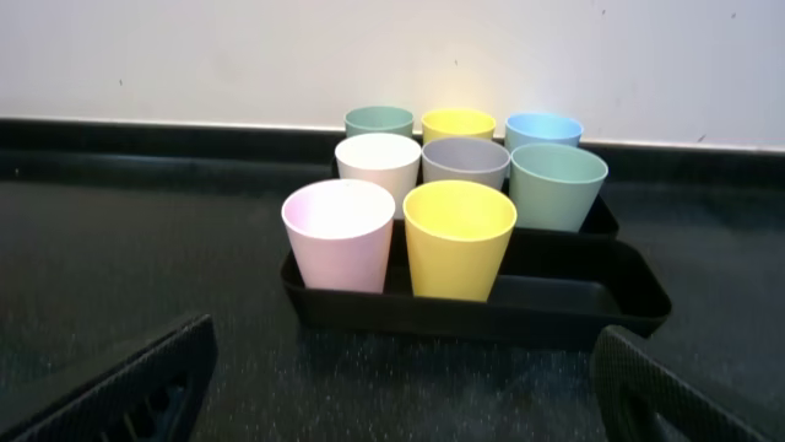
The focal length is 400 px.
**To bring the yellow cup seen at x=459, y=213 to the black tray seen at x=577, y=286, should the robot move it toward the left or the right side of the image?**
right

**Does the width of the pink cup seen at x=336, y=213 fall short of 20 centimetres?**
yes

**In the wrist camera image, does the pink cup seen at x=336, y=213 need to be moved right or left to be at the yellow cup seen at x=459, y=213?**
right

